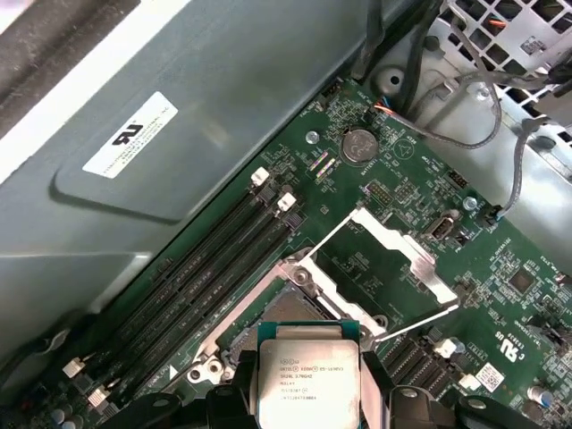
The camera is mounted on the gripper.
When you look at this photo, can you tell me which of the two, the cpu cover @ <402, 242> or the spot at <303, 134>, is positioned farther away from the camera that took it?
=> The spot at <303, 134> is further.
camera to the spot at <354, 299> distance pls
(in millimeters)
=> 204 mm.
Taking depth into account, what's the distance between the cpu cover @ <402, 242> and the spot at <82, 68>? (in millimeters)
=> Around 129 mm, point to point.
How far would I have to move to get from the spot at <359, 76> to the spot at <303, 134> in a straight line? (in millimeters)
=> Looks like 47 mm.
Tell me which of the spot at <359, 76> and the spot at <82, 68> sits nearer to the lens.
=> The spot at <82, 68> is nearer.
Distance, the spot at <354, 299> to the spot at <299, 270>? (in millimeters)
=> Roughly 37 mm in a straight line.
